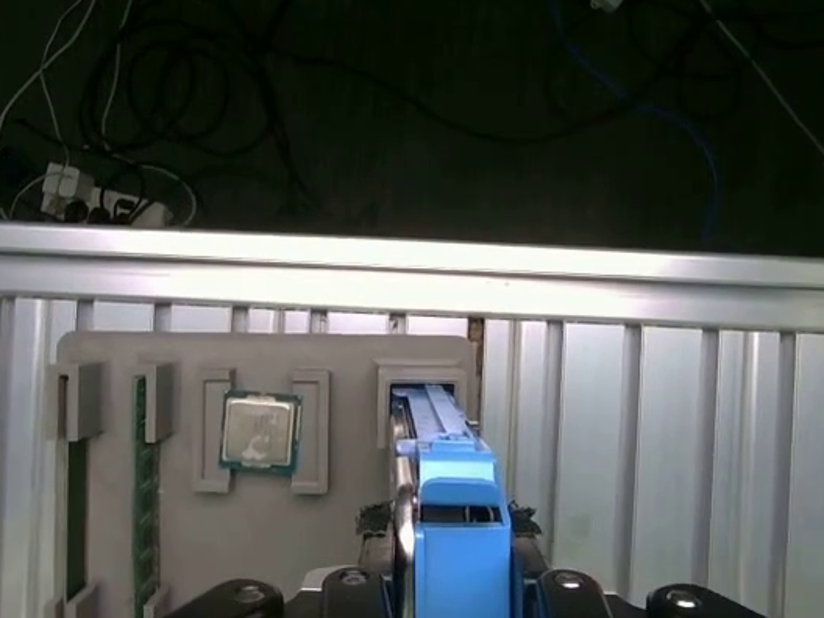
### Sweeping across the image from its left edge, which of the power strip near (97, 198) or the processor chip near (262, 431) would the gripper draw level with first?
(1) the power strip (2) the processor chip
1

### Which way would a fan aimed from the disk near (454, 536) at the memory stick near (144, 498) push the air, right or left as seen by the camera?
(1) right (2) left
2

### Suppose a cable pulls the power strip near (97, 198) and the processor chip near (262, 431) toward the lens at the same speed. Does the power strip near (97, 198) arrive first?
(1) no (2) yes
1

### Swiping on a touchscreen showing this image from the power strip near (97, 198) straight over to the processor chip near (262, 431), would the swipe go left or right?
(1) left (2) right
2

